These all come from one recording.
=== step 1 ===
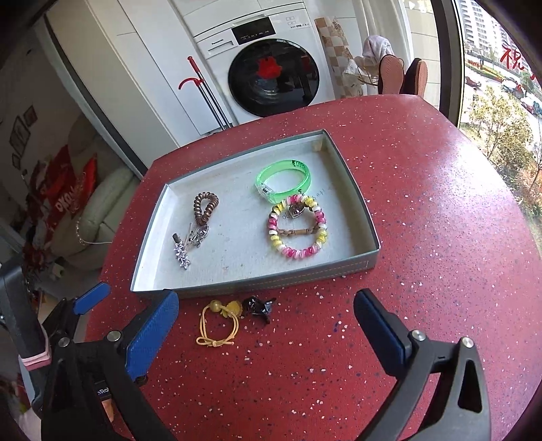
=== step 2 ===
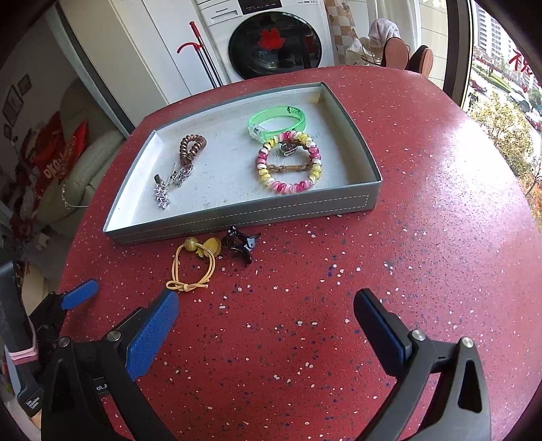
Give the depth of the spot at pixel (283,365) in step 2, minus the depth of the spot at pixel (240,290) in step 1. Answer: -0.079m.
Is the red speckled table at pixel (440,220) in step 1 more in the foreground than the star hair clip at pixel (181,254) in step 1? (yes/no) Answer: Yes.
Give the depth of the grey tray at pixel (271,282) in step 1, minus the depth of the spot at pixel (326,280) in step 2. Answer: 0.039m.
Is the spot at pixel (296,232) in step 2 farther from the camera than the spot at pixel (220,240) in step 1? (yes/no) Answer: No.
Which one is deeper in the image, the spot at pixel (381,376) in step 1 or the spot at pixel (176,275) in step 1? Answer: The spot at pixel (176,275) in step 1.
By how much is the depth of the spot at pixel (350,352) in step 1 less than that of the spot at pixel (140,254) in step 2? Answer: 0.060m.
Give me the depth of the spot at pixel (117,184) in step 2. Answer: 0.316m.
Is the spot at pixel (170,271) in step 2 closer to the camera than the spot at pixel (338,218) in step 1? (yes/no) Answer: Yes.
